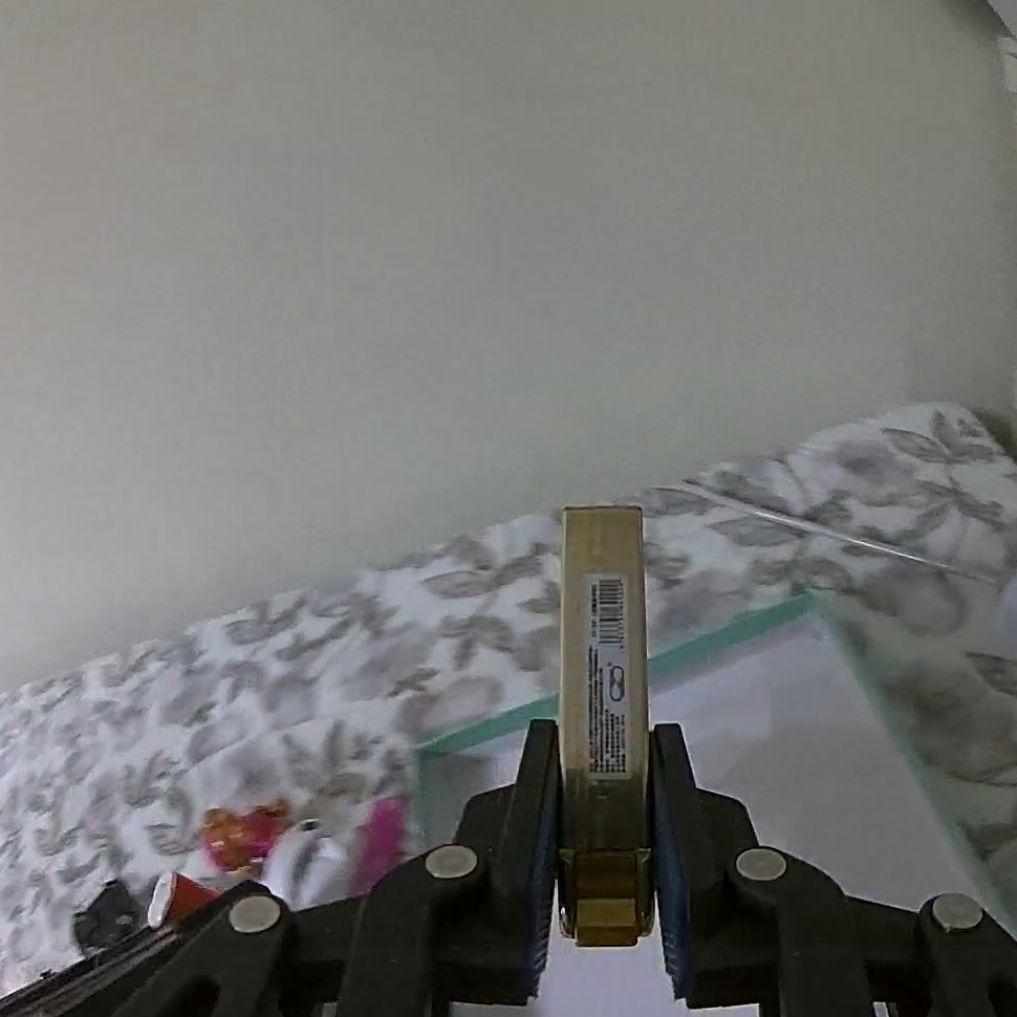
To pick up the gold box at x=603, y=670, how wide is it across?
1.5 cm
